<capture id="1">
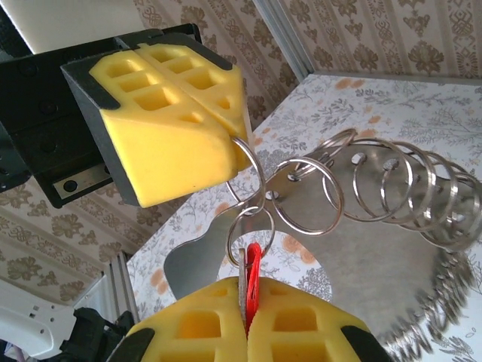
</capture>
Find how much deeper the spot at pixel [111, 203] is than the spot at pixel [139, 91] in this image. Along the optical axis, the spot at pixel [111, 203] is offset behind the spot at pixel [139, 91] by 65.7 cm.
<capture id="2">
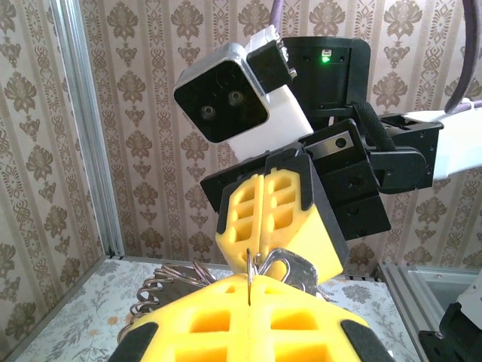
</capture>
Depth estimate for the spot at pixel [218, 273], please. From where the picture was taken, the spot at pixel [218, 273] is about 72.1 cm away.
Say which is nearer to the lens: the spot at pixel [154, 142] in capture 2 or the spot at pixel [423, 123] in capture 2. Depth-wise, of the spot at pixel [154, 142] in capture 2 and the spot at pixel [423, 123] in capture 2, the nearer is the spot at pixel [423, 123] in capture 2.
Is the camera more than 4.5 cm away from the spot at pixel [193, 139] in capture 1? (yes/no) Yes.
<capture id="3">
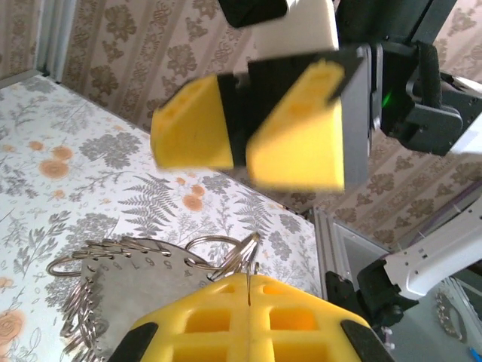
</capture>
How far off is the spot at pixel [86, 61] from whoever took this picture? Along the camera's viewing axis, the spot at pixel [86, 61] is 65.5 cm out.
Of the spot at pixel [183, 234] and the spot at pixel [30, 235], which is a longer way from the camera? Between the spot at pixel [183, 234] and the spot at pixel [30, 235], the more distant from the lens is the spot at pixel [183, 234].
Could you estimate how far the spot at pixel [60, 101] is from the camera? The spot at pixel [60, 101] sits 57.8 cm from the camera.
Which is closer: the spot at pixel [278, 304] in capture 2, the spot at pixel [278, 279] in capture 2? Looking at the spot at pixel [278, 304] in capture 2 and the spot at pixel [278, 279] in capture 2, what sits nearer the lens is the spot at pixel [278, 304] in capture 2.
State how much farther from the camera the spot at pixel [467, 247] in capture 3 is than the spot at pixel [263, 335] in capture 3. From the viewpoint, the spot at pixel [467, 247] in capture 3 is farther than the spot at pixel [263, 335] in capture 3 by approximately 34.2 cm.
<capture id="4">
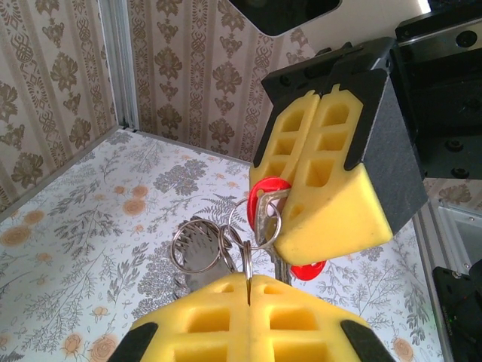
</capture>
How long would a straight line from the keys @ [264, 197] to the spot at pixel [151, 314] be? A straight line from the keys @ [264, 197] to the spot at pixel [151, 314] would be 4.8 cm long.
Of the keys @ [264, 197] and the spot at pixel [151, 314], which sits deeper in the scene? Of the keys @ [264, 197] and the spot at pixel [151, 314], the one farther from the camera is the keys @ [264, 197].
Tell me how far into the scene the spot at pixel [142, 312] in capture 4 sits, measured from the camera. Looking through the camera, the spot at pixel [142, 312] in capture 4 is about 39.7 cm away.
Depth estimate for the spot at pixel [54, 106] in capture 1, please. Seen from the camera, the spot at pixel [54, 106] in capture 1 lies at a depth of 11.8 cm.
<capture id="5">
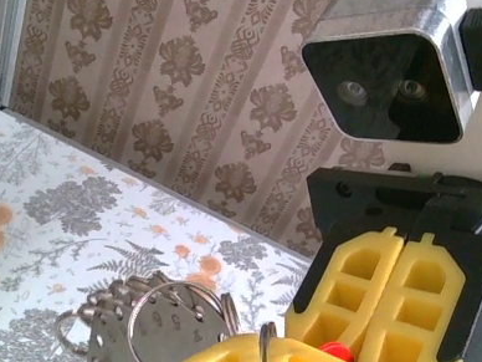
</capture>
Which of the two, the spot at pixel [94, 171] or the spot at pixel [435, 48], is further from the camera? Between the spot at pixel [94, 171] and the spot at pixel [435, 48], the object deeper in the scene is the spot at pixel [94, 171].
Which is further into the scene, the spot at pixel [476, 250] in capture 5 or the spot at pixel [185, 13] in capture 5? Looking at the spot at pixel [476, 250] in capture 5 and the spot at pixel [185, 13] in capture 5, the one further back is the spot at pixel [185, 13] in capture 5.
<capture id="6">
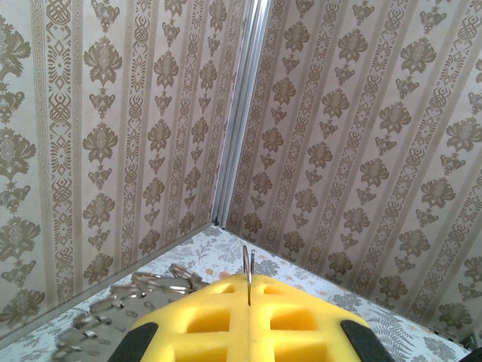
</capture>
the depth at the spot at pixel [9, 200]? The distance from the camera to the spot at pixel [9, 200] comes out to 41.8 cm.
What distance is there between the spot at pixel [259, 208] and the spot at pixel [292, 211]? distance from the spot at pixel [259, 208] to the spot at pixel [292, 211] is roughly 10.7 cm
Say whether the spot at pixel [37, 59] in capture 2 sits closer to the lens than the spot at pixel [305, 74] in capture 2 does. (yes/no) No.
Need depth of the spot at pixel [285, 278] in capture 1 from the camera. Looking through the camera, the spot at pixel [285, 278] in capture 1 is about 45.3 cm away.
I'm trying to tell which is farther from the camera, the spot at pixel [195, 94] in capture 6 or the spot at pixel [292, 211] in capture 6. Between the spot at pixel [195, 94] in capture 6 and the spot at pixel [292, 211] in capture 6, the object deeper in the scene is the spot at pixel [292, 211] in capture 6.
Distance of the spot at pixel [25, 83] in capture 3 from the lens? The spot at pixel [25, 83] in capture 3 is at a depth of 56.0 cm.
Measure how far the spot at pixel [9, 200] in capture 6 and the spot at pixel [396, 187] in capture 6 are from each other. The direct distance between the spot at pixel [9, 200] in capture 6 and the spot at pixel [396, 187] in capture 6 works out to 75.8 cm.
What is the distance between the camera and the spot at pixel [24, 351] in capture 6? From the lens, the spot at pixel [24, 351] in capture 6 is about 44.8 cm away.
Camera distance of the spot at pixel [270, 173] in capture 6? By my estimate, the spot at pixel [270, 173] in capture 6 is 86.0 cm from the camera.
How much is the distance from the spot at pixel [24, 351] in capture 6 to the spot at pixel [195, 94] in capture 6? Between the spot at pixel [24, 351] in capture 6 and the spot at pixel [195, 94] in capture 6, the distance is 56.7 cm.
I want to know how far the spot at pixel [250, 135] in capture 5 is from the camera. Along the camera's viewing axis, the spot at pixel [250, 135] in capture 5 is 70.0 cm out.
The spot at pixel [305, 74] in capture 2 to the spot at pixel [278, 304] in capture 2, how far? The distance of the spot at pixel [305, 74] in capture 2 from the spot at pixel [278, 304] in capture 2 is about 18.9 cm.
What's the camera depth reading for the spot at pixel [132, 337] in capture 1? The distance from the camera to the spot at pixel [132, 337] in capture 1 is 6.1 cm.
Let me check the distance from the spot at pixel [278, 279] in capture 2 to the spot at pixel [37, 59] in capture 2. Measured in 3D, the distance from the spot at pixel [278, 279] in capture 2 to the spot at pixel [37, 59] in capture 2 is 67.5 cm.
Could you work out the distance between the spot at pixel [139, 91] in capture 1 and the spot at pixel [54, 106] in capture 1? The estimated distance from the spot at pixel [54, 106] in capture 1 to the spot at pixel [139, 91] in capture 1 is 5.1 cm.
